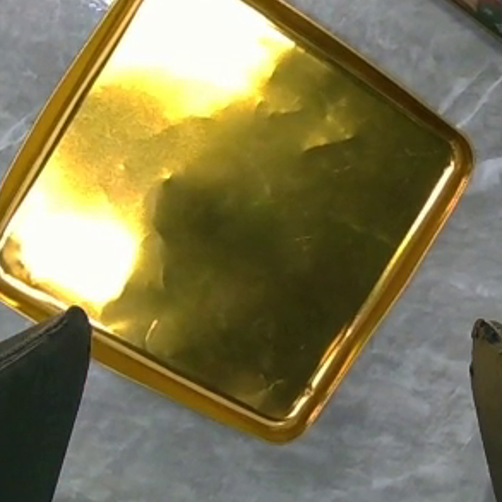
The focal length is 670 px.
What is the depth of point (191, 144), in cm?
30.7
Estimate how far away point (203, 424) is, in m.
0.331
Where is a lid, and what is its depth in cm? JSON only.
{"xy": [283, 367], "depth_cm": 33.0}
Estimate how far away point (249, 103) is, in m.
0.308
